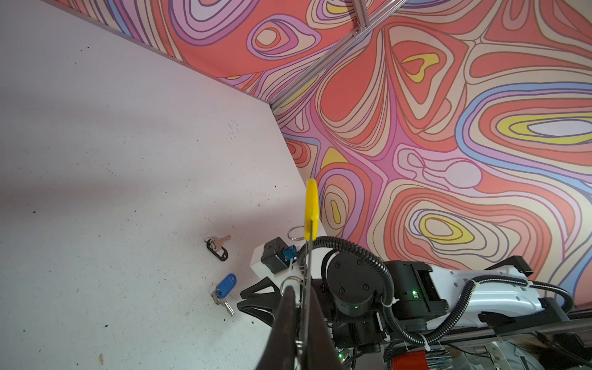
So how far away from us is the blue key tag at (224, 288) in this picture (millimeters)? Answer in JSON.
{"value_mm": 362}
